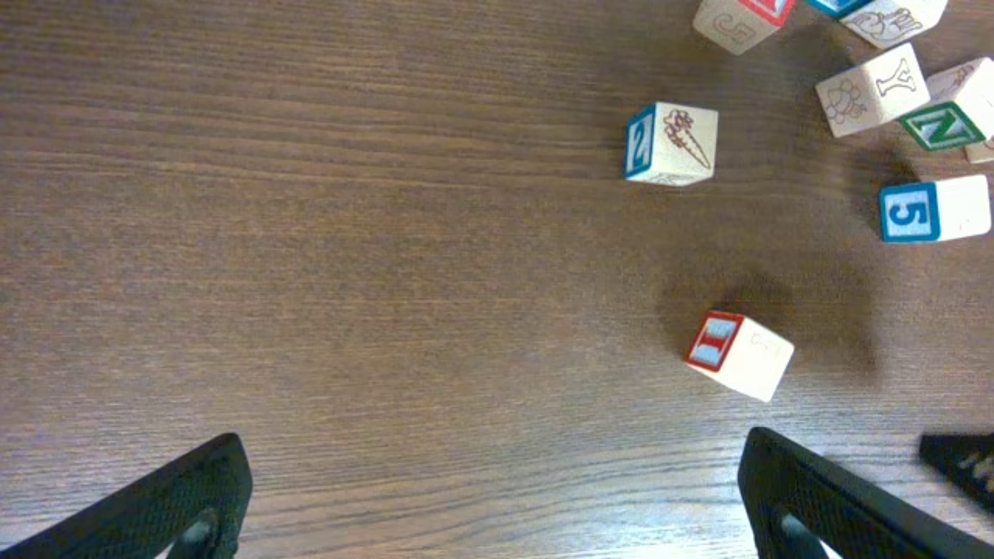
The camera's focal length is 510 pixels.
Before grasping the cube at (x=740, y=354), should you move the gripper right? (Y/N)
Y
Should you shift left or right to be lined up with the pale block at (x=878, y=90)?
Right
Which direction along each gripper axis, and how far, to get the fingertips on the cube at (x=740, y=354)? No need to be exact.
Right: 0.11 metres, down: 0.06 metres, forward: 0.12 metres
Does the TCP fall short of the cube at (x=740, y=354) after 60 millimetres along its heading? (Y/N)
Y
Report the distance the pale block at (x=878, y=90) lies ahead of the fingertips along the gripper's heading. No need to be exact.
0.19 metres
